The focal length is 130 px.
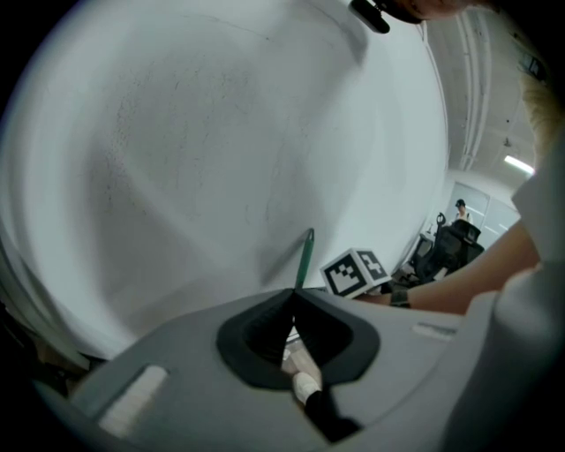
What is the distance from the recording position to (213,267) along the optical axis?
0.711 feet

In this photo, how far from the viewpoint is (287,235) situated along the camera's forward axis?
267 mm

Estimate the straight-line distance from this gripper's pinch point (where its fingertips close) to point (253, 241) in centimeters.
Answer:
14.5

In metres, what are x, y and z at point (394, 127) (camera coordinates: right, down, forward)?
(0.330, -0.303, 0.293)

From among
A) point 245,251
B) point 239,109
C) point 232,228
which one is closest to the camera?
point 239,109

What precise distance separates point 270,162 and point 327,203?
0.153 meters

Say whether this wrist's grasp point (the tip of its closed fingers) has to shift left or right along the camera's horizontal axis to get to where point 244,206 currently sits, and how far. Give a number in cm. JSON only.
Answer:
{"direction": "left", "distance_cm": 7.5}

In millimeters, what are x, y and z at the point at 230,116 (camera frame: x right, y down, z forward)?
(-74, -140, 135)

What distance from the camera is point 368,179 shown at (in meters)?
0.323

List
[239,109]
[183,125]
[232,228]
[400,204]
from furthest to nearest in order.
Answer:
[400,204]
[232,228]
[239,109]
[183,125]

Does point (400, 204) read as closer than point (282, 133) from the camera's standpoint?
No

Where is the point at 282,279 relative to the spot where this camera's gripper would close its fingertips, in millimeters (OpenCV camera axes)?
(-22, 87, 215)

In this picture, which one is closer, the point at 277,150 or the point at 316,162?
the point at 277,150

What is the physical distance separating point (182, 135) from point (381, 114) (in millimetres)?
439

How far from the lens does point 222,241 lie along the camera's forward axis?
0.206m

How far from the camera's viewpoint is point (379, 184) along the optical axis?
1.181 feet

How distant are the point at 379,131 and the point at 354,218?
9.97 inches

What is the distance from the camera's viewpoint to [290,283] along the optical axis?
1.152 feet

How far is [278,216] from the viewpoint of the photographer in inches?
9.37

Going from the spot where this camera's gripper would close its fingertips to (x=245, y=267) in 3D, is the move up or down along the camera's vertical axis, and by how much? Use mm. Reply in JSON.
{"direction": "down", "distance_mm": 34}

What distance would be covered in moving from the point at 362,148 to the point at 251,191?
0.272 meters

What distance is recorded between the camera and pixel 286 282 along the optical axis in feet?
1.113

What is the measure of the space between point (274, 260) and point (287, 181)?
16.8cm

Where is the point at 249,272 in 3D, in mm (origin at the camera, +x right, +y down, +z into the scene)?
(-81, 100, 263)

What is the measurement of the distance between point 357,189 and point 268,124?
0.263m

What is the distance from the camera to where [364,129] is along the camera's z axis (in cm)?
24.3
